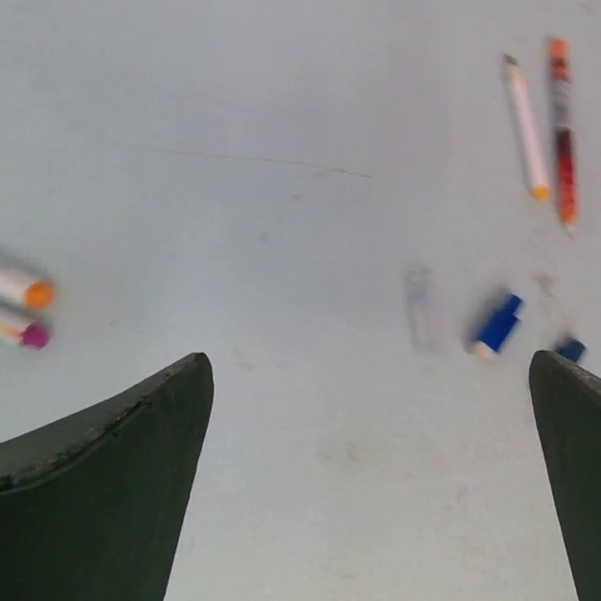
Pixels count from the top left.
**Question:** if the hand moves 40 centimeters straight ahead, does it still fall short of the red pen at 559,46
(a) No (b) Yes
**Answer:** a

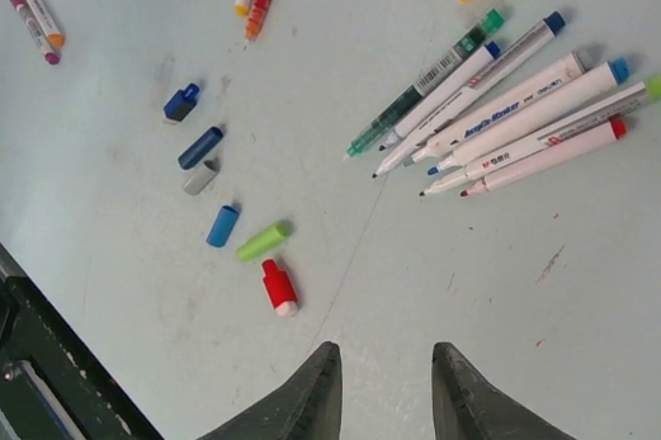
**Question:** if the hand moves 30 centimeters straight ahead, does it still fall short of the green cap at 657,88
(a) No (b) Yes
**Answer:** a

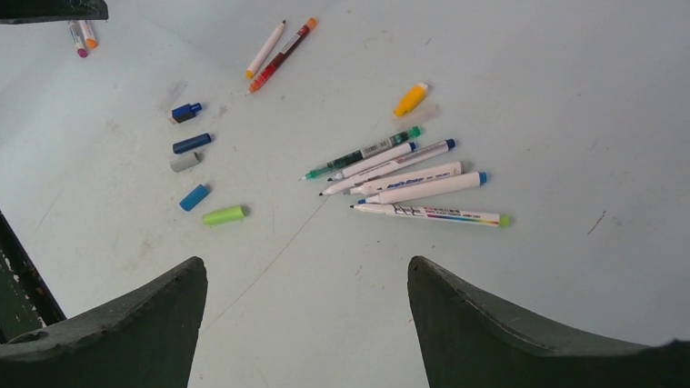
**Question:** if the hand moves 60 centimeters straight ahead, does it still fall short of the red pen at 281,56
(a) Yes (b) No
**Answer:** b

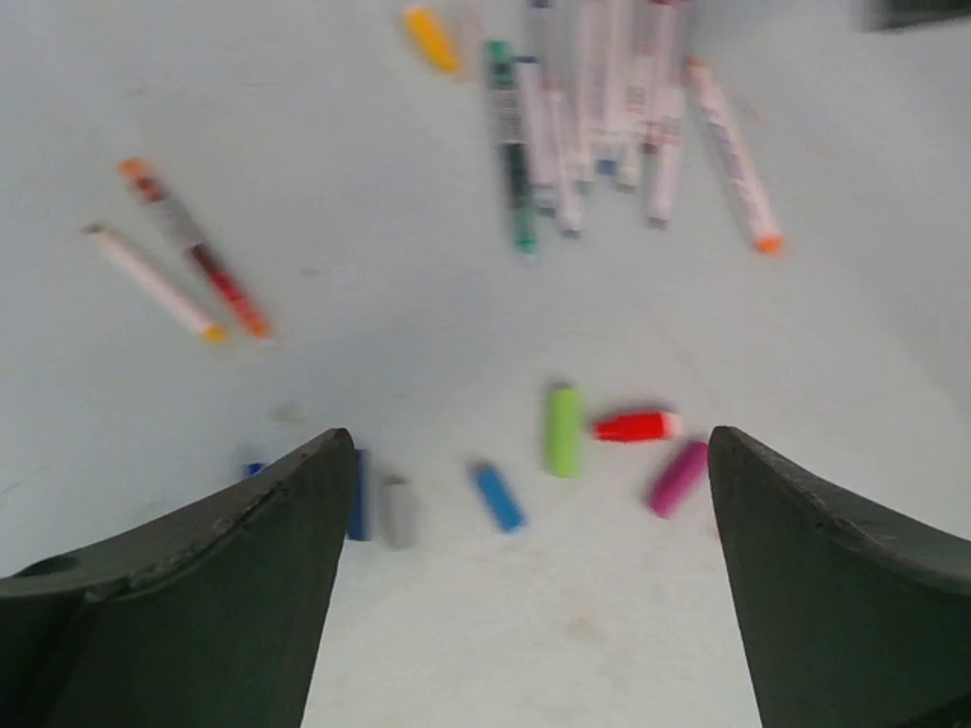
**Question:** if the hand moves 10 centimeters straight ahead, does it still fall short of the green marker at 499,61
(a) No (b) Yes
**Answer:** b

